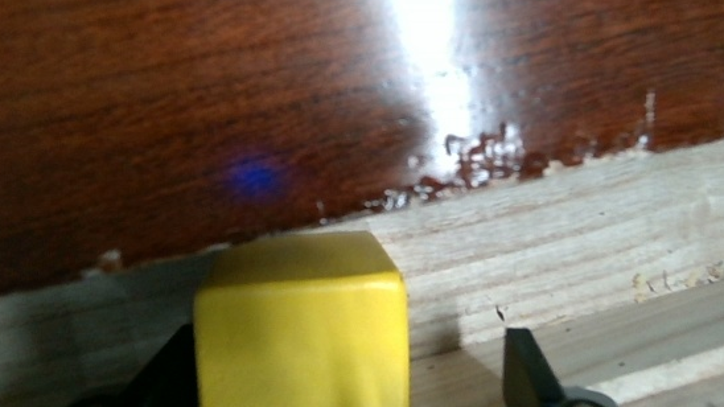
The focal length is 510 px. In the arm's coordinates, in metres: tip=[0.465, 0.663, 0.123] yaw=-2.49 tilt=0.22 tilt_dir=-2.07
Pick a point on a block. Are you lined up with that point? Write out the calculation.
Block: at (301, 353)
Where the gripper would land: (362, 341)
Offset right in the image ≈ -0.020 m
Offset up in the image ≈ 0.019 m (measured in the arm's xy plane; from this camera angle, the point appears below the landing spot)
Image right, in the arm's axes = (cos(yaw), sin(yaw)) = (cos(-2.49), sin(-2.49)) = (-0.795, -0.606)
Image up, in the arm's axes = (-sin(yaw), cos(yaw)) = (0.606, -0.795)
Move = offset right × image right + offset up × image up = -0.020 × (-0.795, -0.606) + 0.019 × (0.606, -0.795) = (0.027, -0.003) m
Goal = tip + move = (0.465, 0.663) + (0.027, -0.003) = (0.492, 0.660) m
Length of the move = √(0.027² + (-0.003)²) = 0.027 m
Lined up (within 0.02 m)? 0.027 ≥ 0.02, so no
